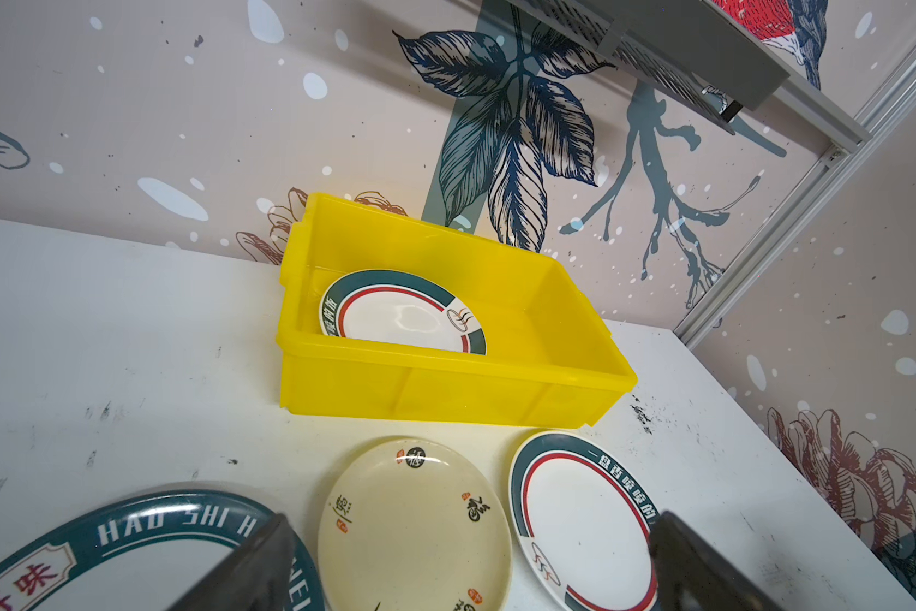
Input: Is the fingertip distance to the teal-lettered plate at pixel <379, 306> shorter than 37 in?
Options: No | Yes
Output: Yes
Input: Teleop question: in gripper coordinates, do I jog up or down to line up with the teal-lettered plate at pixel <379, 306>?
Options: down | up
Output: down
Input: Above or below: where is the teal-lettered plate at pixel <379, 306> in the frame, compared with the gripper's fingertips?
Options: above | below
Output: above
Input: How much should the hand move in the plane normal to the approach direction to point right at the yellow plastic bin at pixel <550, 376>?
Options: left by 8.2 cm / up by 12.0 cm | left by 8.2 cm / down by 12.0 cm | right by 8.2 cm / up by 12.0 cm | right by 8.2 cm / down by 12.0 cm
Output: right by 8.2 cm / down by 12.0 cm
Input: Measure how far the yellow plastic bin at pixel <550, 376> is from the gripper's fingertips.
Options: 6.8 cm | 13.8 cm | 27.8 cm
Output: 27.8 cm
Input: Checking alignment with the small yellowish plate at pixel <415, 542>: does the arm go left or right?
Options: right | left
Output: left
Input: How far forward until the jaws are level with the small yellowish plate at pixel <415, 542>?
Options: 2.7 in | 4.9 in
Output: 4.9 in
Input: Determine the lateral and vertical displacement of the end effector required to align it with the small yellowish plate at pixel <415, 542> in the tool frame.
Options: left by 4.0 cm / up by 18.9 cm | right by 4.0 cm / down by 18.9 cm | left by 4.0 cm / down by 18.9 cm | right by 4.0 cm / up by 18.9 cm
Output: left by 4.0 cm / down by 18.9 cm
